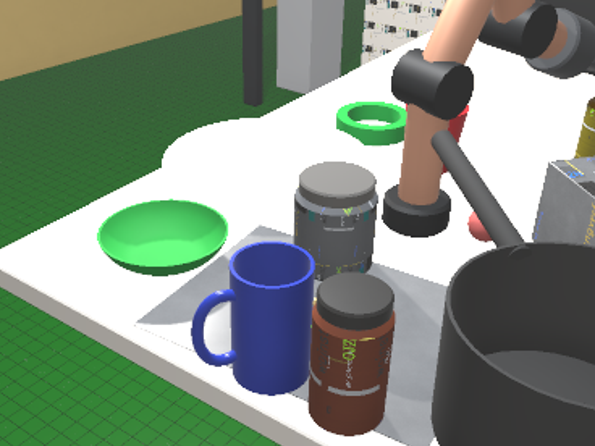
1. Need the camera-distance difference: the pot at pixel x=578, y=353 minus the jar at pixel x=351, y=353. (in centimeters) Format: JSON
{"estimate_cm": 13.2}
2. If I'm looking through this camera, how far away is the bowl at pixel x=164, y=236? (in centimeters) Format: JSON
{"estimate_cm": 84.3}
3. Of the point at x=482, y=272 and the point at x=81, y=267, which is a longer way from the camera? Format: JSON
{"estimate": "point at x=81, y=267"}
